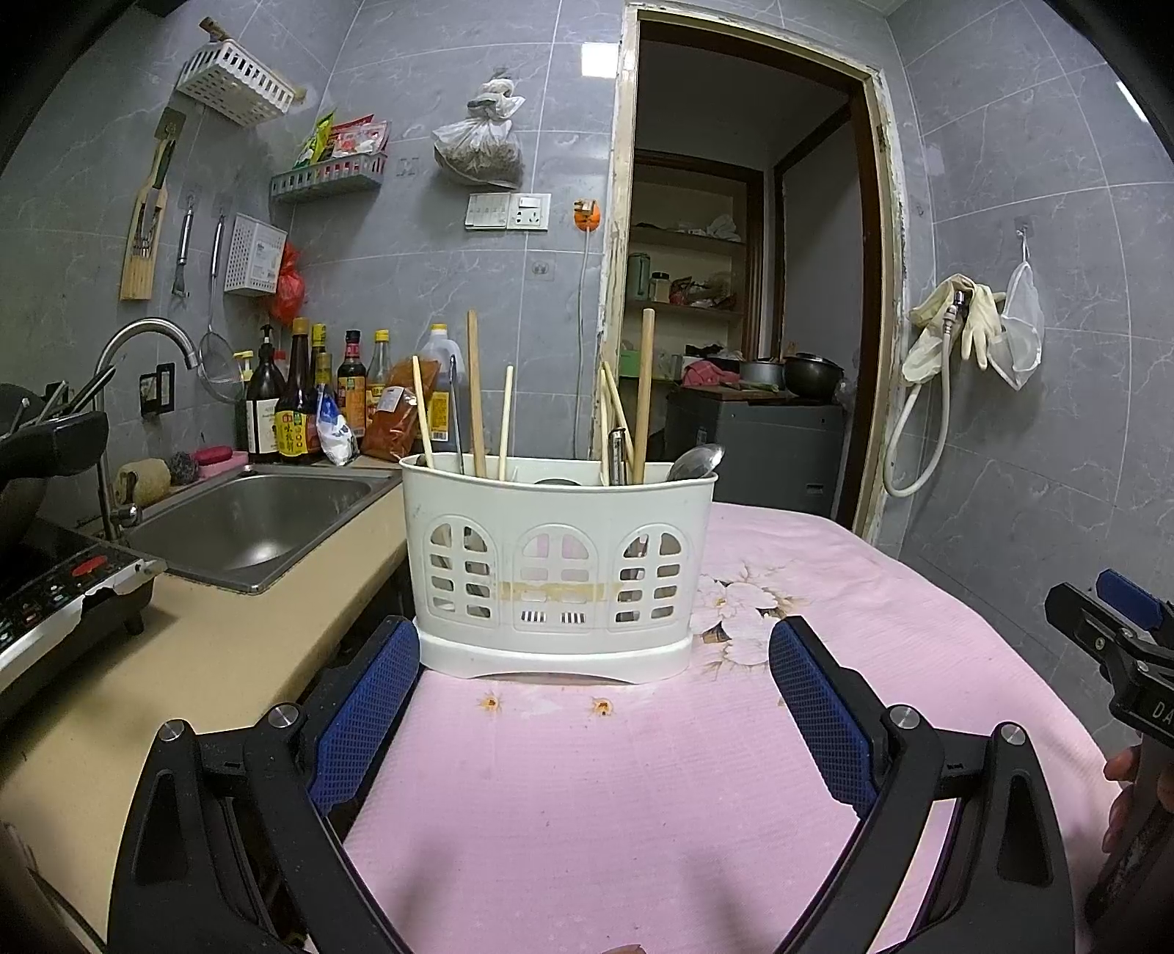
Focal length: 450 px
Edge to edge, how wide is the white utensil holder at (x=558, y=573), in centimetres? 17.1 cm
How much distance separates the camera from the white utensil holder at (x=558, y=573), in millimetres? 238 mm
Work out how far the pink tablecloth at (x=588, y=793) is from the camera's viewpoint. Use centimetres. 17.5 cm
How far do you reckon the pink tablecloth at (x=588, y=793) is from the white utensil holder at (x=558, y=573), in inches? 4.6 in
